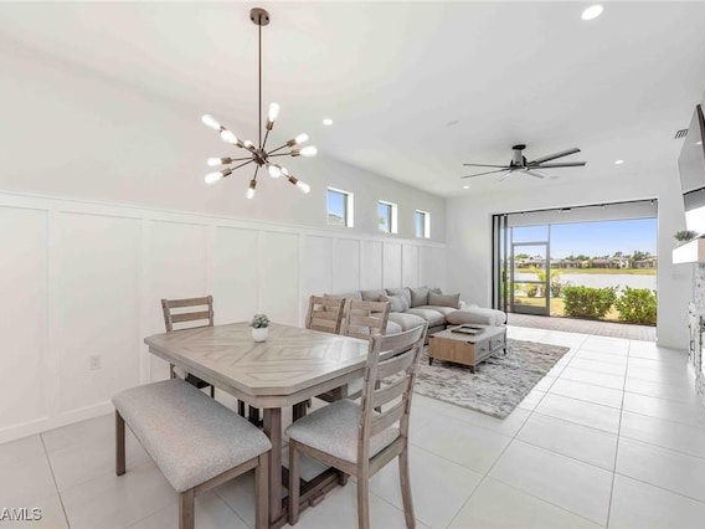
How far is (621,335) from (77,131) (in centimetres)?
844

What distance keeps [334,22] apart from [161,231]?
2431mm

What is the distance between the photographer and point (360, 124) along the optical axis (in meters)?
3.83

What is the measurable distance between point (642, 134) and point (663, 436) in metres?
3.49

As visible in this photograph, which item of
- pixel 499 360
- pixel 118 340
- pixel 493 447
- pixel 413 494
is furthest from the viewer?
pixel 499 360

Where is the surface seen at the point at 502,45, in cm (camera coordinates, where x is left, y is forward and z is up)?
(-111, 243, 163)

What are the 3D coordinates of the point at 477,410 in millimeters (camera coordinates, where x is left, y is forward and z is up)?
(-1143, 2986, -1334)

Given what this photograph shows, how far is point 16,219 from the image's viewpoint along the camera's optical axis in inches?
98.8

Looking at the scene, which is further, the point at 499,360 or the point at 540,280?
the point at 540,280

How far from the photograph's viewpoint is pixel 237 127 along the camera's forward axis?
3850 millimetres

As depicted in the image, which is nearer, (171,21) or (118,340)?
(171,21)

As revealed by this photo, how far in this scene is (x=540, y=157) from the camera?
16.0 feet

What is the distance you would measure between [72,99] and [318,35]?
2.16 m

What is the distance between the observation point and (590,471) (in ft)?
7.01

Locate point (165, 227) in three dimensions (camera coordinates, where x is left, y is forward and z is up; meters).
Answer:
(1.87, 3.27, 0.37)

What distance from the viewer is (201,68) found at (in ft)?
8.98

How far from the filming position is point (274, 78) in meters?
2.87

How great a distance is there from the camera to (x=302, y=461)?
7.27ft

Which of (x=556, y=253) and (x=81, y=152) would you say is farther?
(x=556, y=253)

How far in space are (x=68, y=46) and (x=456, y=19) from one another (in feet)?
9.42

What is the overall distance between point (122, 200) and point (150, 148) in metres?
0.59

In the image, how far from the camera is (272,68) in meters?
2.73

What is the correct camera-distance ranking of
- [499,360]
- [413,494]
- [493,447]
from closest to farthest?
[413,494] → [493,447] → [499,360]
